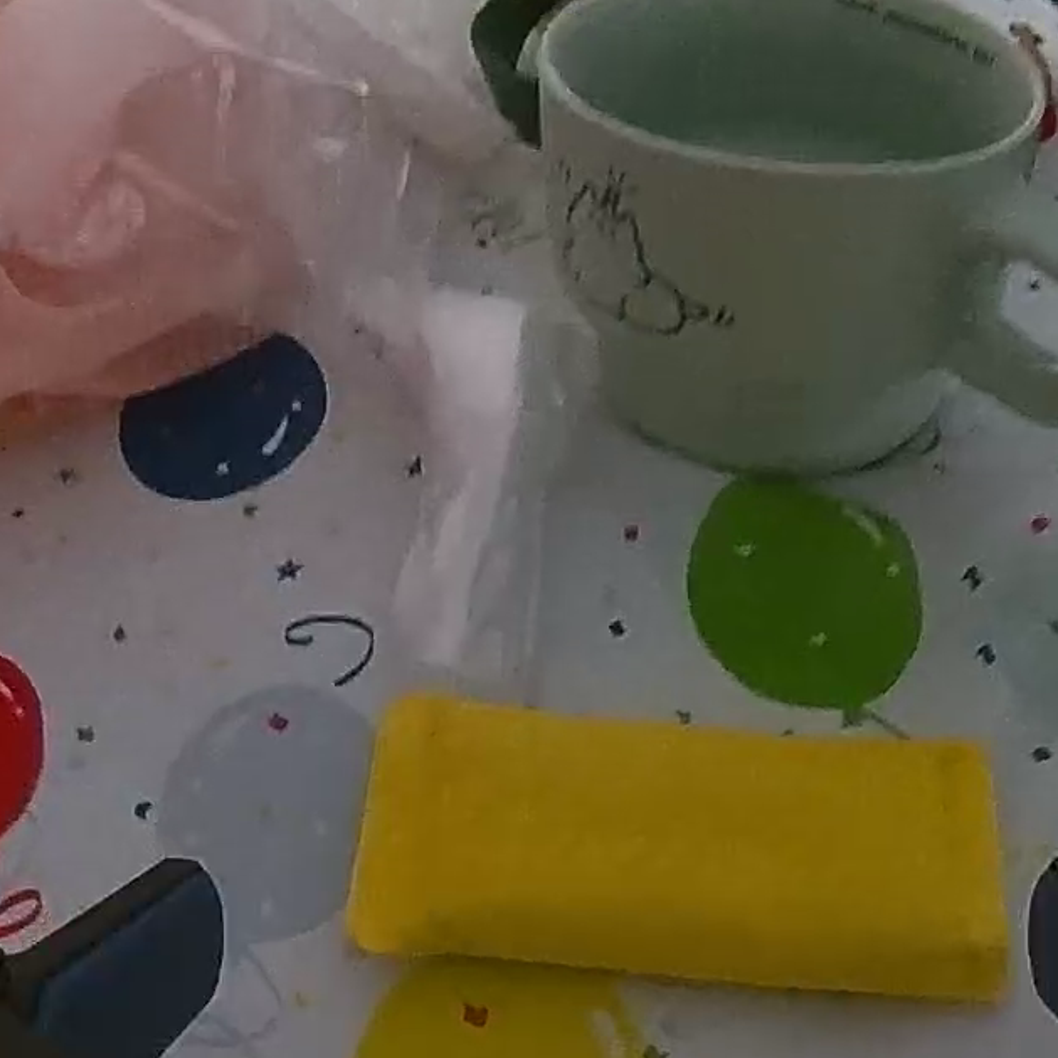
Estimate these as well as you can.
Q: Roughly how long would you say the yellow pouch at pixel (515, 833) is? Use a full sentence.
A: At its longest, the yellow pouch at pixel (515, 833) measures roughly 89 mm.
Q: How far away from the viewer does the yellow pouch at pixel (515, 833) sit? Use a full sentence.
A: The camera is separated from the yellow pouch at pixel (515, 833) by 169 mm.
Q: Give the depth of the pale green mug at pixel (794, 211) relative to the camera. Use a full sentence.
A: The depth of the pale green mug at pixel (794, 211) is 177 mm.
